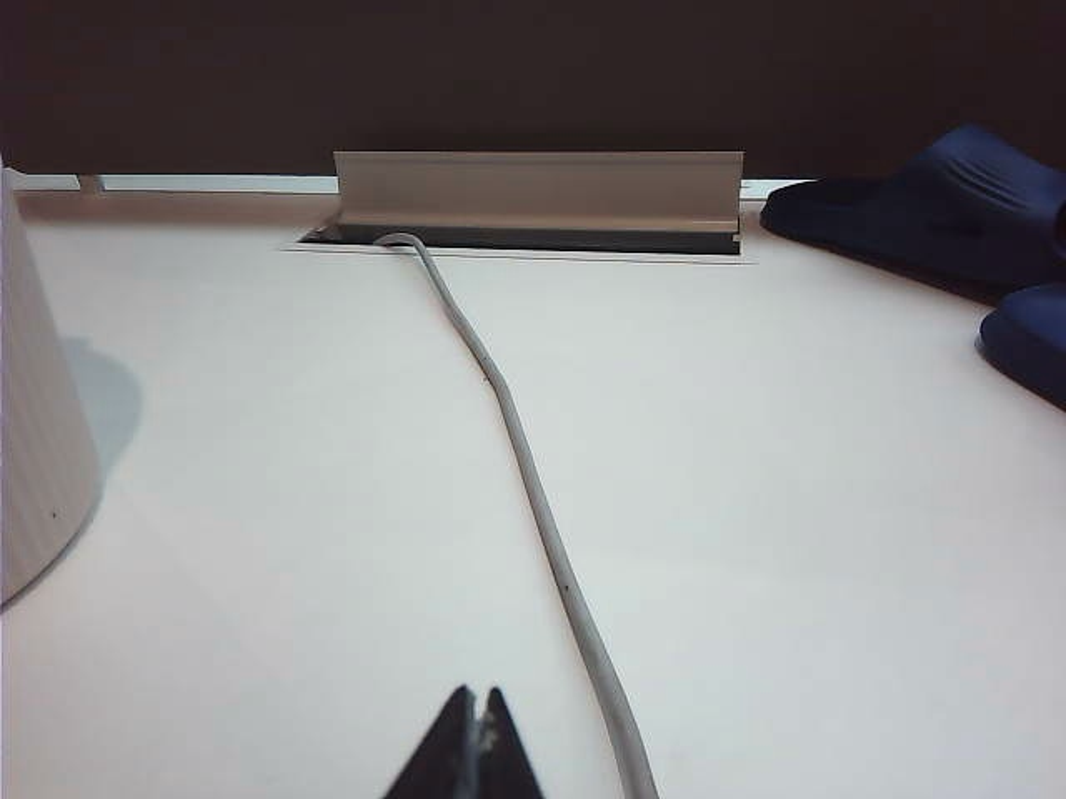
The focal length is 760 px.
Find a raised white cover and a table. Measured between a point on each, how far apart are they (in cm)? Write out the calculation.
Raised white cover: at (537, 190), depth ~ 68.7 cm
Table: at (800, 551), depth ~ 31.3 cm
Gap in the image plane ~ 27.5 cm
Depth gap = 68.7 - 31.3 = 37.4 cm
Distance = sqrt(gap in the image plane**2 + depth gap**2) = sqrt(27.5**2 + 37.4**2) = 46.4 cm
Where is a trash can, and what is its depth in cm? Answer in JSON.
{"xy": [34, 451], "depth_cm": 30.0}
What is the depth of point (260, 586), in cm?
31.1
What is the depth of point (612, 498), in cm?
34.8
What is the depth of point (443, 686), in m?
0.265
